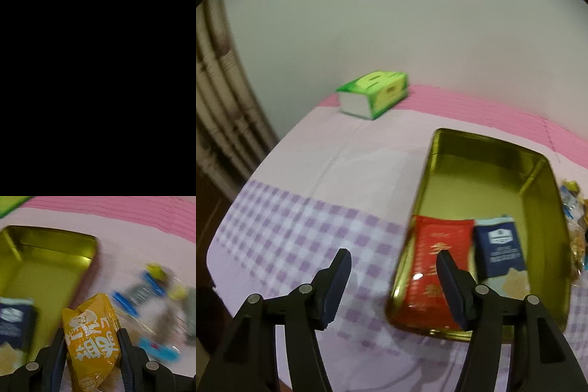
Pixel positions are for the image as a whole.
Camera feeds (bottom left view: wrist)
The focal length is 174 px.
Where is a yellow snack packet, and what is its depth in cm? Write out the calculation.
Pixel: (93, 337)
Opposite edges: (68, 352), (119, 345)
Span in the image = √((119 − 68)² + (352 − 345)²) = 51 px
Physical span ≈ 3.0 cm
Distance = focal length × physical span ÷ span in the image = 174 × 3.0 ÷ 51 = 10.2 cm
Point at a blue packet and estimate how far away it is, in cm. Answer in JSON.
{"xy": [11, 326], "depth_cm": 19.2}
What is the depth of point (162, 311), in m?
0.201
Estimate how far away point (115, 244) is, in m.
0.270
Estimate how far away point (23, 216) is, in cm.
35.5
